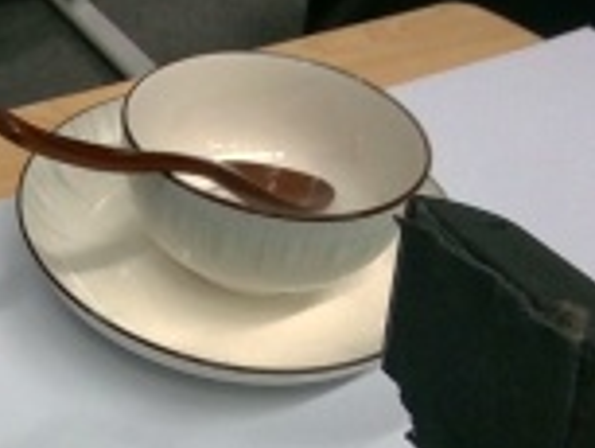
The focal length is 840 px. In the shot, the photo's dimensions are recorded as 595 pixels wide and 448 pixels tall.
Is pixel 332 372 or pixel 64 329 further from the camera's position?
pixel 64 329

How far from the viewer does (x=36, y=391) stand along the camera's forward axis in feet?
0.951

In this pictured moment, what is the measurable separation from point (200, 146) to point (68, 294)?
0.092 m

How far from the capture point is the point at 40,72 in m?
1.650

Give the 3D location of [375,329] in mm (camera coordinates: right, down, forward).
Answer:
(26, 38, 324)

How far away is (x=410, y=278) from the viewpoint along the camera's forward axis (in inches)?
4.15

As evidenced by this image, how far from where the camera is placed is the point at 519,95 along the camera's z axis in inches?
20.90

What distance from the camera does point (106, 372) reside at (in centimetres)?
30.4

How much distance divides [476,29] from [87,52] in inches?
49.64

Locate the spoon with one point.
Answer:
[83,146]

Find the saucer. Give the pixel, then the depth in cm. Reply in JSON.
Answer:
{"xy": [122, 278], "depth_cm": 33.2}

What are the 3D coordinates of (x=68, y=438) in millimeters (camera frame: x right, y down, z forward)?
(-78, 73, 278)

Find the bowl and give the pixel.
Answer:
(258, 161)

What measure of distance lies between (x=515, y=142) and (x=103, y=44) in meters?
1.366

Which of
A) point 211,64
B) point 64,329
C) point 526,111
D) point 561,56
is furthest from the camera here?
point 561,56

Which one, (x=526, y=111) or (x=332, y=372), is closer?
(x=332, y=372)

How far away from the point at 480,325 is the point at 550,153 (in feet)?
1.353

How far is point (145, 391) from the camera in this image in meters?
0.302

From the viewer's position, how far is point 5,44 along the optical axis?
5.600 feet

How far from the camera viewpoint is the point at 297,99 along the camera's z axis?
1.190 ft
